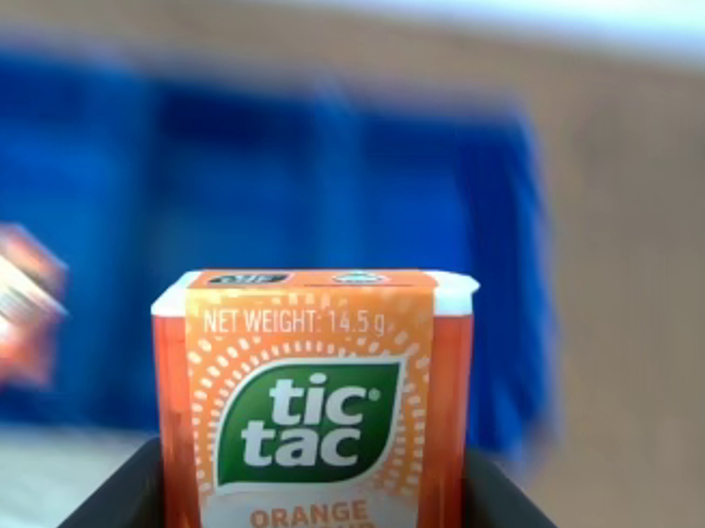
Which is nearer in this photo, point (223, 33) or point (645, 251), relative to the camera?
point (223, 33)

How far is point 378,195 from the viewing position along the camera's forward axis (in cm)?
38.7

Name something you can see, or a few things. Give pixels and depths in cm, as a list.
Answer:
- blue tray [337,164]: 38.8 cm
- orange box [315,455]: 8.1 cm

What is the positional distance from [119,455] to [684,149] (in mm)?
382

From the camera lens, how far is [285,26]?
409 millimetres

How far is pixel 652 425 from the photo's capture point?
39.5 centimetres

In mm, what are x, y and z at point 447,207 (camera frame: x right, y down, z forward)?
(52, -32, 393)

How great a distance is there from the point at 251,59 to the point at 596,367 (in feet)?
0.85

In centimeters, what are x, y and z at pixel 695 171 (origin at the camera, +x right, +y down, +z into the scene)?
(21.5, -5.9, 45.4)

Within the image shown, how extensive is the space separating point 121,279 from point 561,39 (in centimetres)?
31.5

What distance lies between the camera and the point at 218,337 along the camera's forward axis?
0.259 feet

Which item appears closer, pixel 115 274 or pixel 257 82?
pixel 115 274

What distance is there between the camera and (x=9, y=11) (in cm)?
36.6

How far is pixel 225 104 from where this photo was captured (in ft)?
1.25

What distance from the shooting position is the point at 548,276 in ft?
1.33

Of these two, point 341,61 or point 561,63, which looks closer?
point 341,61

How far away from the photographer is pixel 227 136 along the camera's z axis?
1.236 ft

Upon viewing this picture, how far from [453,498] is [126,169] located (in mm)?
310
